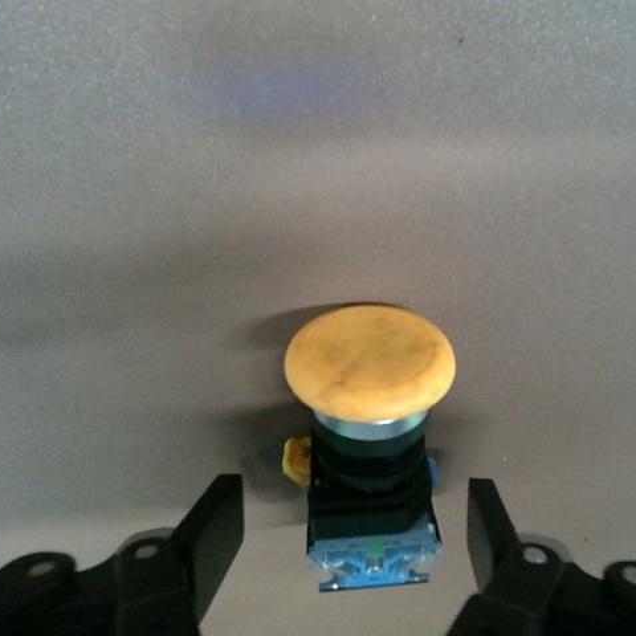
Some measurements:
Let me know the depth of the button at 371,444. Reply in plain English. Answer: 12.2 cm.
In the wrist view, how should the gripper be shifted to sit in line with the button at 371,444? Reply in plain English. Answer: Jog 0.7 cm right and 3.7 cm up.
